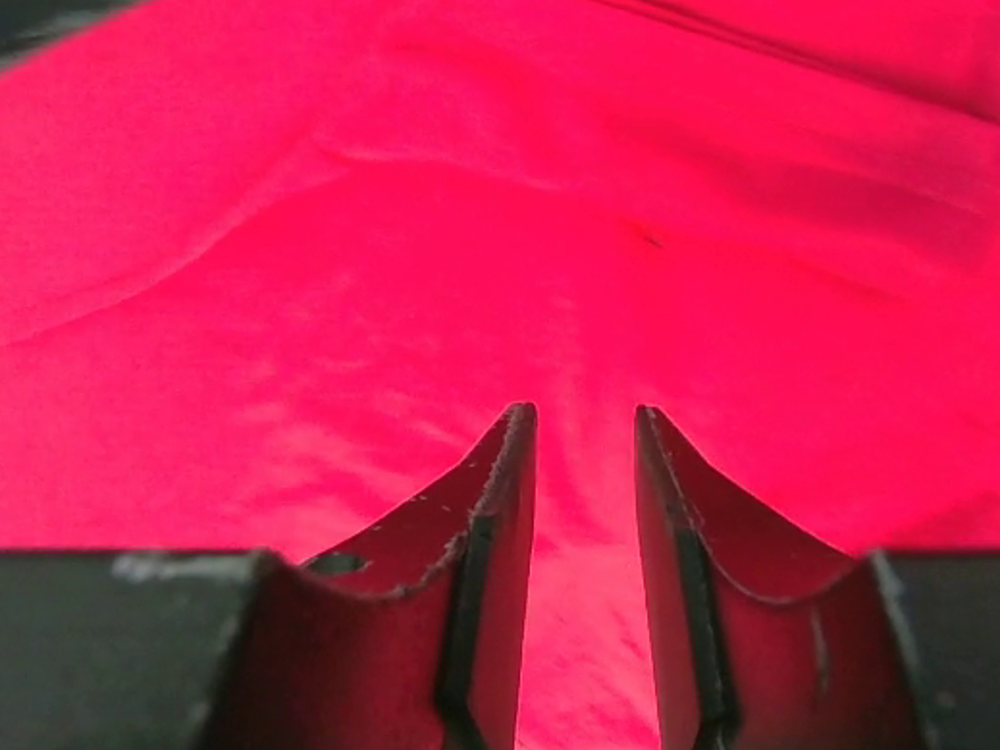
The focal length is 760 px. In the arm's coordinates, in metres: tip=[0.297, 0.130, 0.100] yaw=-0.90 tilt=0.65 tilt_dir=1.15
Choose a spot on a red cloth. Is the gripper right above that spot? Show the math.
Red cloth: at (804, 155)
Where the gripper would land: (680, 308)
Gap right in the picture ≈ 0.034 m
Gap up in the picture ≈ 0.047 m
Picture right, in the arm's axes = (cos(yaw), sin(yaw)) = (cos(-0.90), sin(-0.90)) = (0.622, -0.783)
Picture up, in the arm's axes = (-sin(yaw), cos(yaw)) = (0.783, 0.622)
Move = gap right × picture right + gap up × picture up = 0.034 × (0.622, -0.783) + 0.047 × (0.783, 0.622) = (0.058, 0.003) m
Goal = tip + move = (0.297, 0.130) + (0.058, 0.003) = (0.355, 0.133) m
Distance to move = √(0.058² + 0.003²) = 0.058 m
Lined up (within 0.02 m)? 0.058 ≥ 0.02, so no
